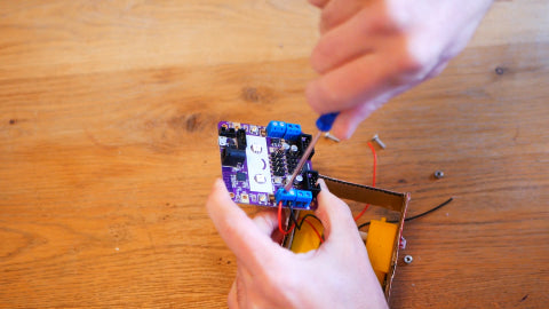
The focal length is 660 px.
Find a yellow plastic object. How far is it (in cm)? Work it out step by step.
Position in the image: (381, 246)
Edges: (380, 283), (382, 218)
Size in pixels = sqrt((382 - 380)^2 + (283 - 218)^2) = 65 px
True size ≈ 4.1 cm
Distance from the camera = focal length * true size / size in pixels = 660 * 4.1 / 65 = 41.6 cm
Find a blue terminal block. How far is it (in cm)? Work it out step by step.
Position in the image: (294, 198)
Edges: (275, 195), (311, 200)
Size in pixels = sqrt((311 - 275)^2 + (200 - 195)^2) = 36 px
True size ≈ 2.2 cm
Distance from the camera = focal length * true size / size in pixels = 660 * 2.2 / 36 = 40.3 cm
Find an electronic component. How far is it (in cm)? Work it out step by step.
Position in the image: (264, 163)
Edges: (219, 133), (315, 196)
Size in pixels = sqrt((315 - 219)^2 + (196 - 133)^2) = 115 px
True size ≈ 7.0 cm
Distance from the camera = focal length * true size / size in pixels = 660 * 7.0 / 115 = 40.2 cm
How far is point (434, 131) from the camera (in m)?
0.470
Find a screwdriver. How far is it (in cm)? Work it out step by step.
Position in the image: (321, 128)
Edges: (286, 191), (332, 112)
Size in pixels = sqrt((332 - 286)^2 + (191 - 112)^2) = 91 px
True size ≈ 4.8 cm
Distance from the camera = focal length * true size / size in pixels = 660 * 4.8 / 91 = 34.8 cm
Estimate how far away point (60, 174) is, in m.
0.433
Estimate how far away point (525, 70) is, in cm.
50.0
